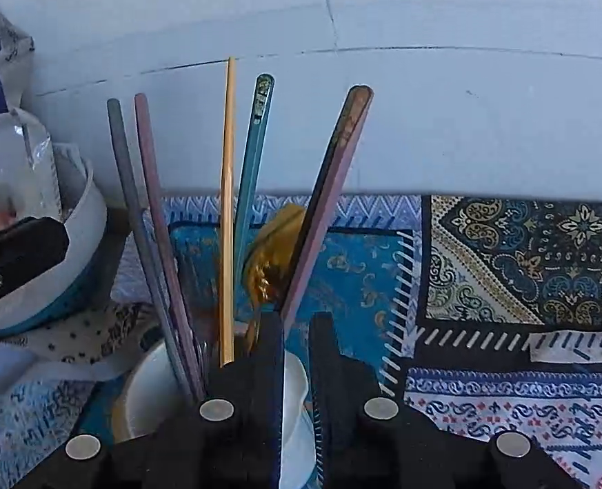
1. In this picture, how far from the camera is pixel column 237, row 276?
Approx. 205 mm.
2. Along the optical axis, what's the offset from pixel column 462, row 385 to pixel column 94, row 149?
Approx. 107 mm.
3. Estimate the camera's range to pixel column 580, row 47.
Approx. 189 mm.
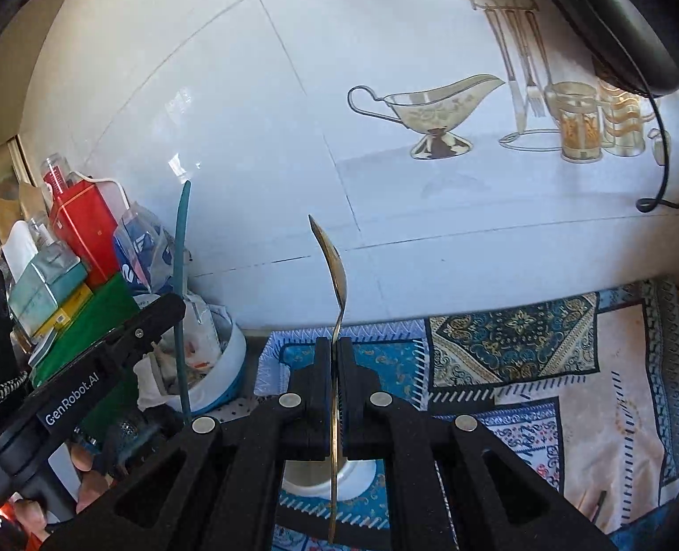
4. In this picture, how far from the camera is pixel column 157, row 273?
Approx. 254 mm.
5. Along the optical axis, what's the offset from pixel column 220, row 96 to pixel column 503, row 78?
Approx. -66 mm.
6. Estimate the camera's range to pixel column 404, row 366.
Approx. 351 mm.
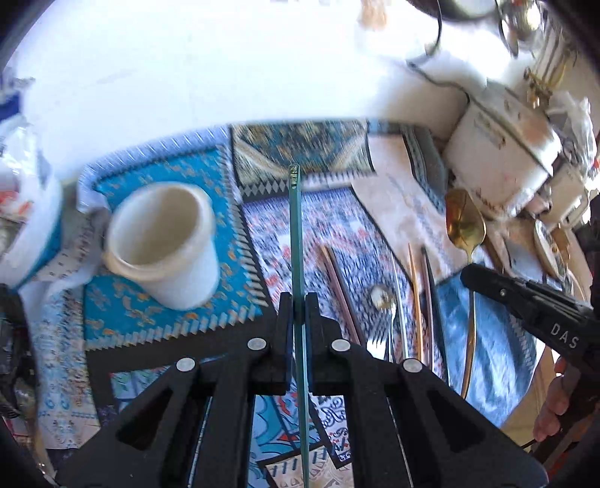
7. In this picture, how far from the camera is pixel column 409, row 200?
Approx. 356 mm.
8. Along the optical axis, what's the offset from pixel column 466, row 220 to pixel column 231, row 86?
Approx. 106 mm.
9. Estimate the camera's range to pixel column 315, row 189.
Approx. 332 mm.
